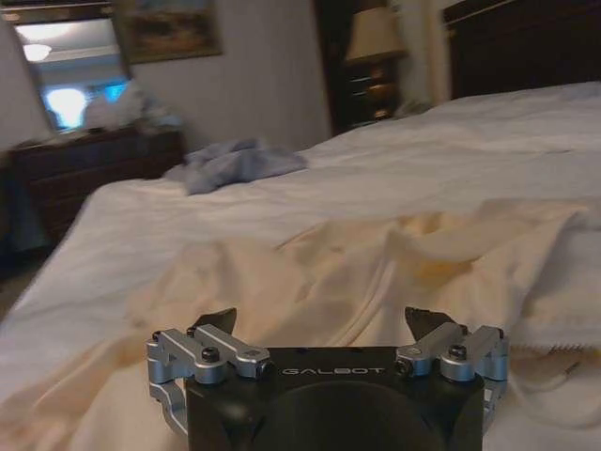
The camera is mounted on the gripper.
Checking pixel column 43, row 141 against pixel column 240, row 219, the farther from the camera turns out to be pixel column 43, row 141.
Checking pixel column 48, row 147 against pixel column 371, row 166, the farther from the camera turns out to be pixel column 48, row 147.
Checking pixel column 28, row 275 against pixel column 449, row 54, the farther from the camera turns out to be pixel column 28, row 275.
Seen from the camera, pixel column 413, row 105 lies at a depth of 2.43 meters.
